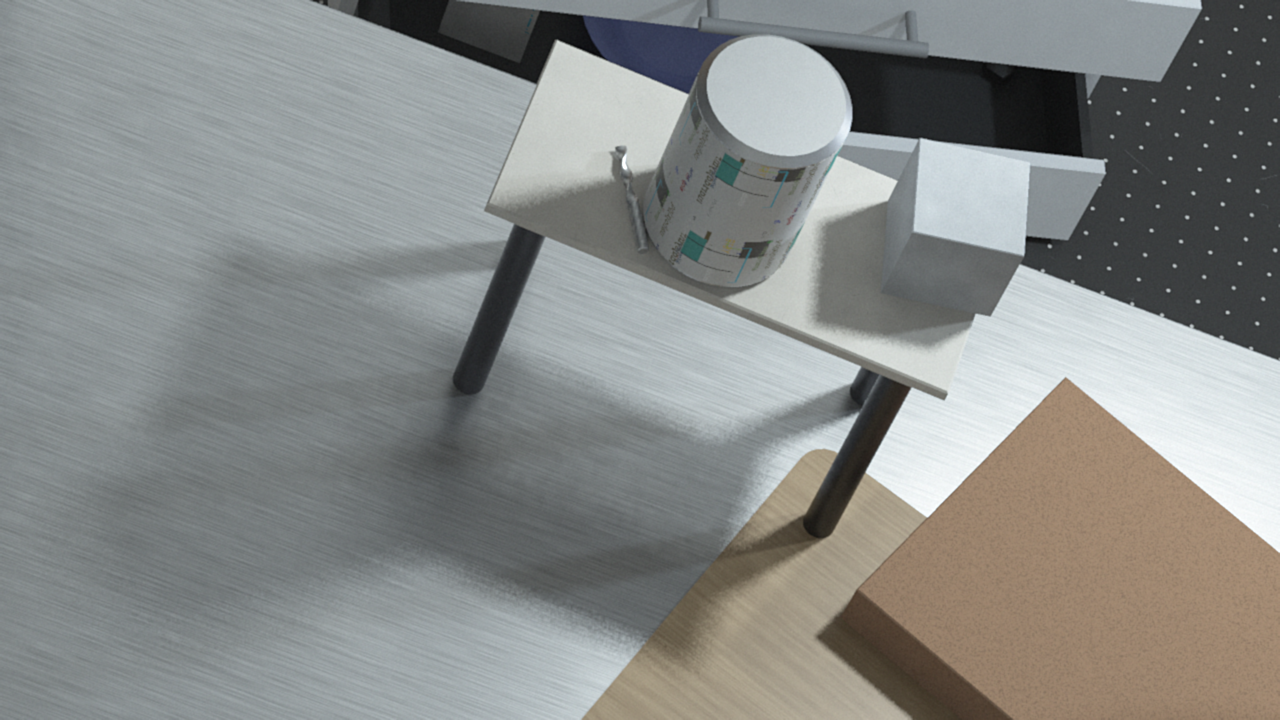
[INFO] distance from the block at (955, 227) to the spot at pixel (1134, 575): 0.24 metres
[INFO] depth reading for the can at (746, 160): 2.36 metres
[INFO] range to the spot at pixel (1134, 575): 2.57 metres
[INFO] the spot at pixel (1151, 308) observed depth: 3.89 metres
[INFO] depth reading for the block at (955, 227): 2.43 metres
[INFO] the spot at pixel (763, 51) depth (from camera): 2.38 metres
